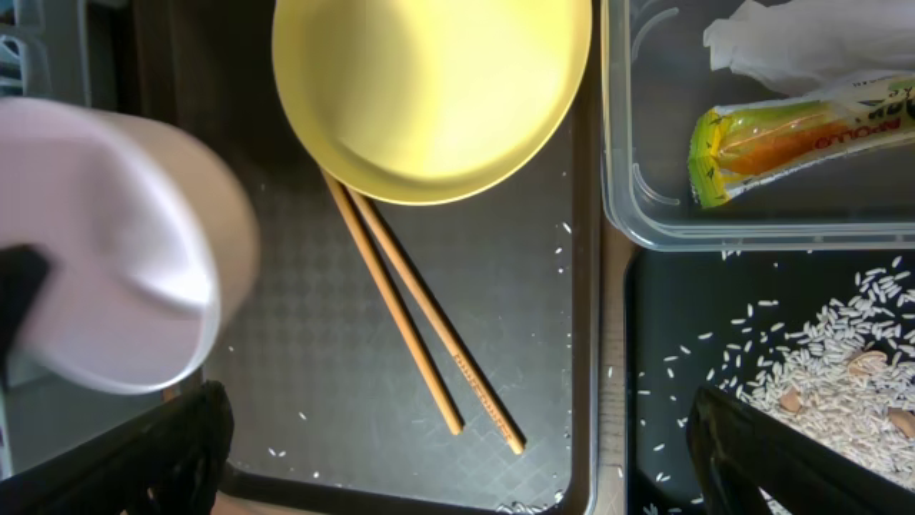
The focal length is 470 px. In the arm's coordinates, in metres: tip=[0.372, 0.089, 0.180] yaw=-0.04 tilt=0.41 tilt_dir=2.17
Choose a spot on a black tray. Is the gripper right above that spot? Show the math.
Black tray: at (691, 291)
Spot straight below the gripper: (534, 284)
Gap right in the picture ≈ 0.085 m
Gap up in the picture ≈ 0.000 m
Picture right, in the arm's axes = (cos(yaw), sin(yaw)) = (cos(-0.04), sin(-0.04)) = (0.999, -0.040)
Picture up, in the arm's axes = (-sin(yaw), cos(yaw)) = (0.040, 0.999)
Move = gap right × picture right + gap up × picture up = 0.085 × (0.999, -0.040) + 0.000 × (0.040, 0.999) = (0.085, -0.003) m
New position = tip + move = (0.372, 0.089) + (0.085, -0.003) = (0.457, 0.086) m
Distance to move = √(0.085² + (-0.003)²) = 0.085 m
Lined up (within 0.02 m)? 0.085 ≥ 0.02, so no
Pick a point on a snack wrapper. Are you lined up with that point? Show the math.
Snack wrapper: at (761, 140)
Spot straight below the gripper: (534, 284)
Gap right in the picture ≈ 0.107 m
Gap up in the picture ≈ 0.077 m
Picture right, in the arm's axes = (cos(yaw), sin(yaw)) = (cos(-0.04), sin(-0.04)) = (0.999, -0.040)
Picture up, in the arm's axes = (-sin(yaw), cos(yaw)) = (0.040, 0.999)
Move = gap right × picture right + gap up × picture up = 0.107 × (0.999, -0.040) + 0.077 × (0.040, 0.999) = (0.110, 0.073) m
New position = tip + move = (0.372, 0.089) + (0.110, 0.073) = (0.482, 0.162) m
Distance to move = √(0.110² + 0.073²) = 0.132 m
Lined up (within 0.02 m)? 0.132 ≥ 0.02, so no
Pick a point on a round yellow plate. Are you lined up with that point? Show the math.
Round yellow plate: at (426, 85)
Spot straight below the gripper: (534, 284)
Gap right in the picture ≈ -0.067 m
Gap up in the picture ≈ 0.117 m
Picture right, in the arm's axes = (cos(yaw), sin(yaw)) = (cos(-0.04), sin(-0.04)) = (0.999, -0.040)
Picture up, in the arm's axes = (-sin(yaw), cos(yaw)) = (0.040, 0.999)
Move = gap right × picture right + gap up × picture up = -0.067 × (0.999, -0.040) + 0.117 × (0.040, 0.999) = (-0.062, 0.120) m
New position = tip + move = (0.372, 0.089) + (-0.062, 0.120) = (0.310, 0.209) m
Distance to move = √((-0.062)² + 0.120²) = 0.135 m
Lined up (within 0.02 m)? 0.135 ≥ 0.02, so no
